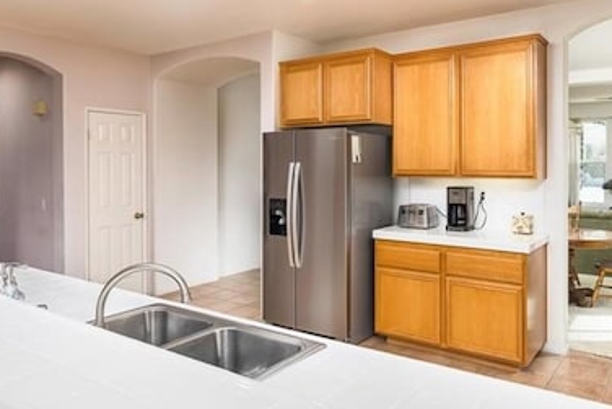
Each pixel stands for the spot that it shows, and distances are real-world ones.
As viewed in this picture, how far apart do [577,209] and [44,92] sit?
19.5 ft

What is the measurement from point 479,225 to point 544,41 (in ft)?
4.89

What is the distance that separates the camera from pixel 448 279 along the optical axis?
11.7 ft

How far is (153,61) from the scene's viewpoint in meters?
5.41

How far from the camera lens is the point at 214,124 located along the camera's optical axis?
6015 millimetres

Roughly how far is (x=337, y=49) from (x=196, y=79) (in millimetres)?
1816

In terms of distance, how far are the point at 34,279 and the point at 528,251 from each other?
2828mm

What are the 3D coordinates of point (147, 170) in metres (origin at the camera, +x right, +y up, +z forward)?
(-1.68, 0.38, 5.49)

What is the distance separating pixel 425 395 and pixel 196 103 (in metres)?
5.25

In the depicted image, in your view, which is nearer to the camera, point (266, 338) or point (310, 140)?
point (266, 338)

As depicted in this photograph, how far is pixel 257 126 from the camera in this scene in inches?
250

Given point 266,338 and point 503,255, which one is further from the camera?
point 503,255

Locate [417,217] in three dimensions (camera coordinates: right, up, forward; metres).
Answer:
(0.92, -0.10, 4.01)

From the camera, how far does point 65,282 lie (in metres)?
2.37

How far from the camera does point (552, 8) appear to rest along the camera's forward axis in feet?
11.2

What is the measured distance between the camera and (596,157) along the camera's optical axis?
933 centimetres

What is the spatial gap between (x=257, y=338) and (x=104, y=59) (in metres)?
4.31

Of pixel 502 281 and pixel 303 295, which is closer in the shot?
pixel 502 281

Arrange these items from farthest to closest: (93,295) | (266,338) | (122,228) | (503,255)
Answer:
(122,228) → (503,255) → (93,295) → (266,338)

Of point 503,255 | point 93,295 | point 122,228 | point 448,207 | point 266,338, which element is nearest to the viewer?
point 266,338

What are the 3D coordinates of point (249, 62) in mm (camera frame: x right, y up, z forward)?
(-567, 1469, 5091)

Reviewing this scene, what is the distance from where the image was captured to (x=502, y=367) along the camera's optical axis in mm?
3431

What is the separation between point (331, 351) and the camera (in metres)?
1.35
